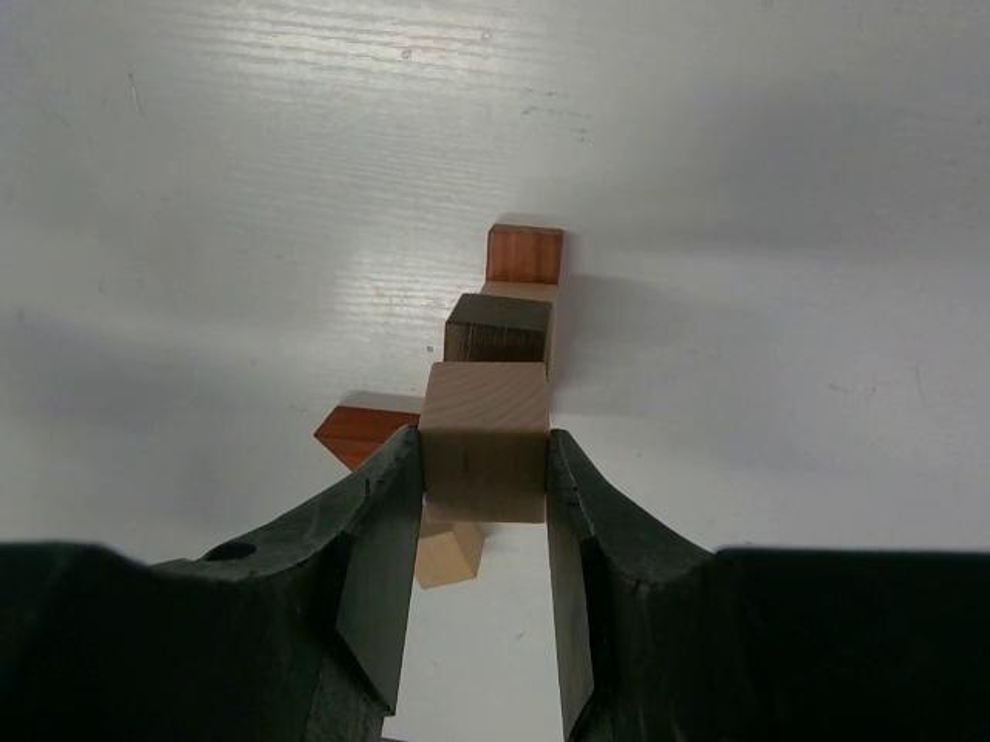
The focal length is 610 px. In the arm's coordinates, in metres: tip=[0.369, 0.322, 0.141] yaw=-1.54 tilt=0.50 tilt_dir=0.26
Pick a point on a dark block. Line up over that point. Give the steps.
Dark block: at (498, 328)
Where the gripper would land: (485, 443)
Offset right in the picture ≈ -0.001 m
Offset up in the picture ≈ 0.017 m
Picture right, in the arm's axes = (cos(yaw), sin(yaw)) = (cos(-1.54), sin(-1.54)) = (0.031, -1.000)
Picture up, in the arm's axes = (-sin(yaw), cos(yaw)) = (1.000, 0.031)
Move = offset right · picture right + offset up · picture up = -0.001 · (0.031, -1.000) + 0.017 · (1.000, 0.031) = (0.017, 0.002) m
Target = tip + move = (0.369, 0.322) + (0.017, 0.002) = (0.386, 0.324) m
Distance to move = √(0.017² + 0.002²) = 0.017 m
Lined up before the move (within 0.02 m)? 0.017 < 0.02, so yes
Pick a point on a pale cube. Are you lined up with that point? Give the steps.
Pale cube: at (488, 419)
Where the gripper would land: (485, 443)
Offset right in the picture ≈ 0.002 m
Offset up in the picture ≈ 0.010 m
Picture right, in the arm's axes = (cos(yaw), sin(yaw)) = (cos(-1.54), sin(-1.54)) = (0.031, -1.000)
Picture up, in the arm's axes = (-sin(yaw), cos(yaw)) = (1.000, 0.031)
Move = offset right · picture right + offset up · picture up = 0.002 · (0.031, -1.000) + 0.010 · (1.000, 0.031) = (0.010, -0.002) m
Target = tip + move = (0.369, 0.322) + (0.010, -0.002) = (0.379, 0.320) m
Distance to move = √(0.010² + (-0.002)²) = 0.010 m
Lined up (within 0.02 m)? 0.010 < 0.02, so yes
